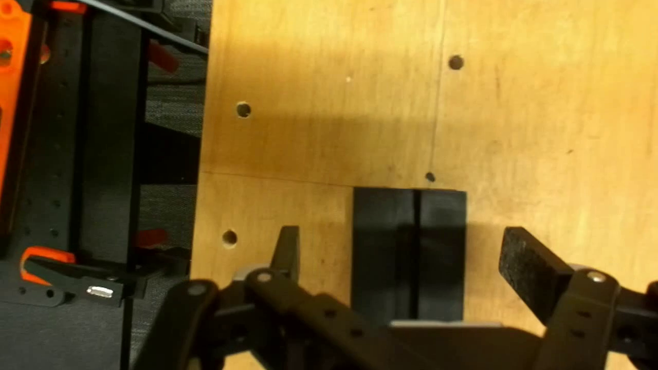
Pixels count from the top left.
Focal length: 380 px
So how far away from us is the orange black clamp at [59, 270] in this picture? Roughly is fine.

31 cm

